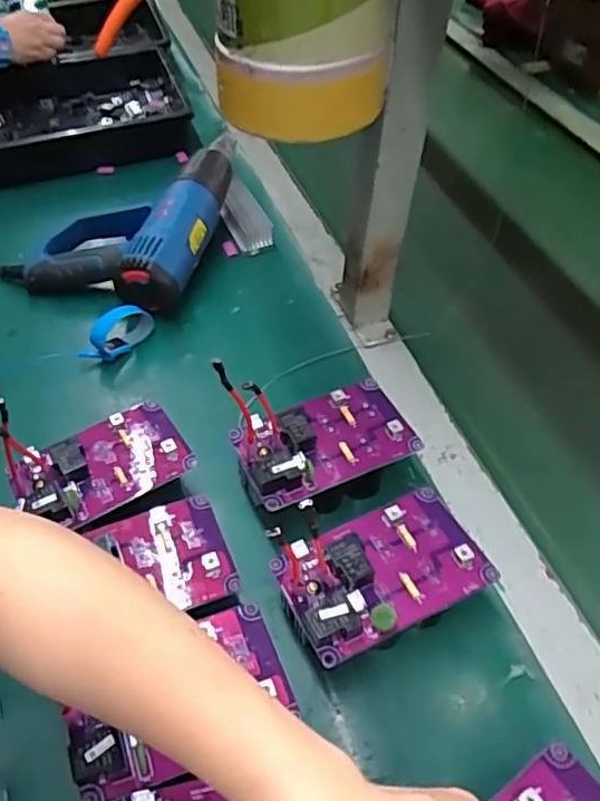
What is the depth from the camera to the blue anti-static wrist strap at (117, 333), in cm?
67.2
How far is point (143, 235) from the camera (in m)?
0.733
